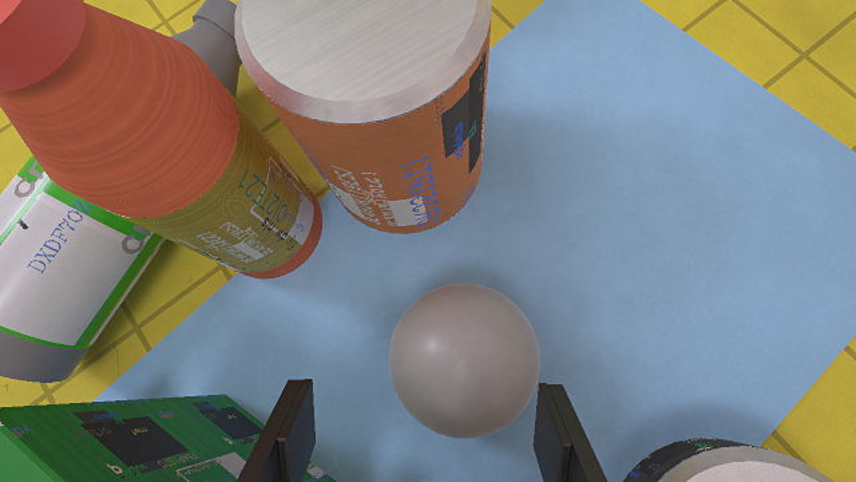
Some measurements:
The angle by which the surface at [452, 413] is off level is 42°.
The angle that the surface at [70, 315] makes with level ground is 72°.
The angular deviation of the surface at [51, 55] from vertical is 0°.
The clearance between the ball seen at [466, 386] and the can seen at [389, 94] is 3.2 cm.
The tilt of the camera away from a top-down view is 17°.
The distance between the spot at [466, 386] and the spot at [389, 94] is 9.3 cm.
